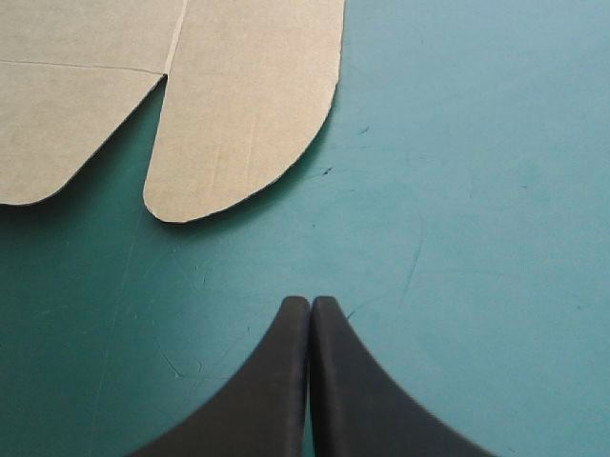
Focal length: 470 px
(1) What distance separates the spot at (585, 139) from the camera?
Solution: 25.1 cm
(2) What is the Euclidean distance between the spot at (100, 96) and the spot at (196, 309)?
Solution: 13.1 cm
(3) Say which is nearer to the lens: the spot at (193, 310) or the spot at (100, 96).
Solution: the spot at (193, 310)
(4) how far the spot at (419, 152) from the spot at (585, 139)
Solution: 8.8 cm
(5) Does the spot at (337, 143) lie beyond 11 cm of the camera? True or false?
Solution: true
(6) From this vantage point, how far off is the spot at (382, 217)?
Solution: 23.3 cm
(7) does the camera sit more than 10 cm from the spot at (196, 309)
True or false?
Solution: true
